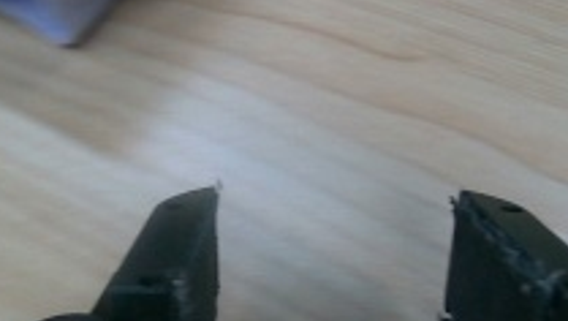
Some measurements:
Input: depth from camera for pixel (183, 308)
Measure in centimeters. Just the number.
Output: 7
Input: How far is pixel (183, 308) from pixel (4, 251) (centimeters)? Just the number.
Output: 7
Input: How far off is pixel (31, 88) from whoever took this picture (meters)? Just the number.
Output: 0.15
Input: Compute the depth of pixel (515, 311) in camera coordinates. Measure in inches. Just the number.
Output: 3
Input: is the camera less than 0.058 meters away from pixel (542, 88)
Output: Nope
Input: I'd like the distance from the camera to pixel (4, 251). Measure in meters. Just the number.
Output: 0.13
